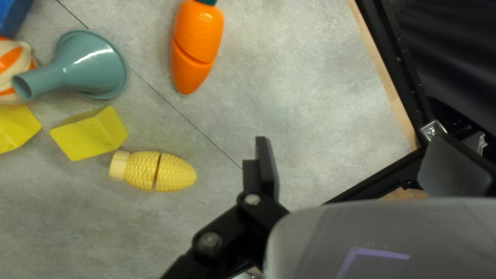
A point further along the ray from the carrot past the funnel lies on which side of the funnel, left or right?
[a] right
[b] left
[b] left
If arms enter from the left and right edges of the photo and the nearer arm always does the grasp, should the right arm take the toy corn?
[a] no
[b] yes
[a] no
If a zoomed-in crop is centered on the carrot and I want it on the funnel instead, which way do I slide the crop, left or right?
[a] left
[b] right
[a] left
